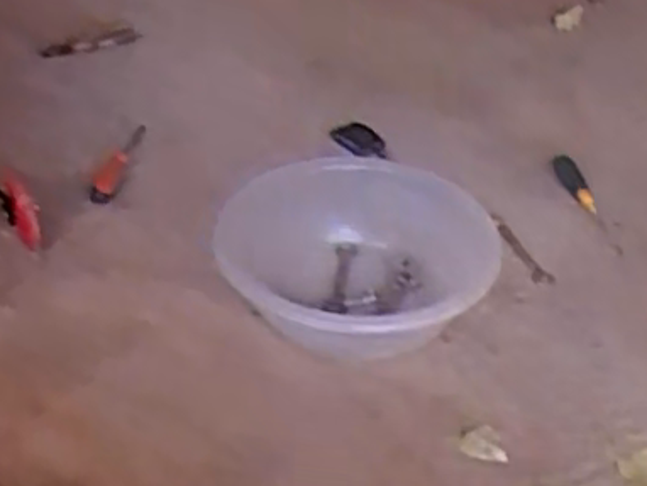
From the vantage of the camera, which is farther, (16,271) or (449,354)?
(16,271)

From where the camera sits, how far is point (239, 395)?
118.0 cm

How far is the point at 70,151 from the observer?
1.607 metres

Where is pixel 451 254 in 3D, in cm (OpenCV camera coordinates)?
(16.9, 1.6, 134.3)

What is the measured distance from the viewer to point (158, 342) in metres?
1.248

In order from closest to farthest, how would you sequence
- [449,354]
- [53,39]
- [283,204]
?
[449,354], [283,204], [53,39]

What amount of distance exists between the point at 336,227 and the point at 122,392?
0.358m

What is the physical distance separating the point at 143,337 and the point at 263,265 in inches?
7.35

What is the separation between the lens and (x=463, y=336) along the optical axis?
1254 millimetres

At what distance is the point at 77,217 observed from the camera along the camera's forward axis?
1476 millimetres

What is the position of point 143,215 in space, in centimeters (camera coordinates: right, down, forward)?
(-26.0, -3.9, 148.2)

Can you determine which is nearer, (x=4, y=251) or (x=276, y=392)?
(x=276, y=392)

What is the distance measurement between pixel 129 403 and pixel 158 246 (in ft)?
0.976

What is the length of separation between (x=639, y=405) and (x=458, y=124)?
601mm

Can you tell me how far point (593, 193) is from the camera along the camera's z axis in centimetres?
146.6

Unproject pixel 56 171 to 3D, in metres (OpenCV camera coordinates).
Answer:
(-0.404, -0.108, 1.560)

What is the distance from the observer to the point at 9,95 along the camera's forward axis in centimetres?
175.1

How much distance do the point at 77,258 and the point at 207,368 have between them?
298 millimetres

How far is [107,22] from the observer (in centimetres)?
190.1

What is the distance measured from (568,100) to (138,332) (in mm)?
810

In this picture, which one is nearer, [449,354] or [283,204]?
[449,354]

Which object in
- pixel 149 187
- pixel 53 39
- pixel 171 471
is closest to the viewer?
pixel 171 471

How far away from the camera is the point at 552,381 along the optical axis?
3.924ft
